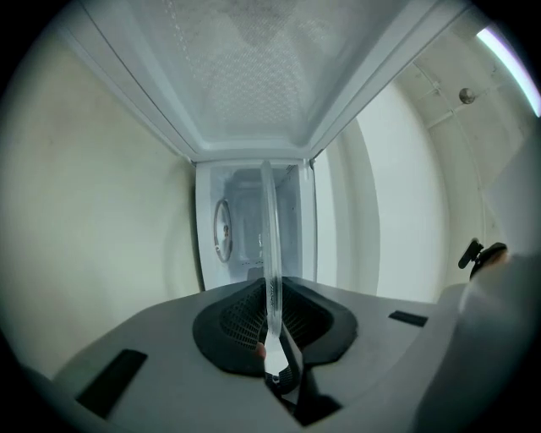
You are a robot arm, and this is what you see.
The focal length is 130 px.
Measured from the camera, the point at (221,227) sits behind the point at (246,98) by 208 millimetres.
The camera is separated from the point at (354,201) by 691 millimetres.
Looking at the point at (298,227) and the point at (237,121), what sits nearer the lens is the point at (237,121).
Along the camera's viewing axis, the point at (363,230) is 626 millimetres out.
The estimated distance from the point at (246,98) to the point at (363,230) is 782 millimetres.
The range from the camera to the point at (215,258) is 245 millimetres.
The vector from the point at (215,258) to the point at (354,201) has a length of 782 millimetres.
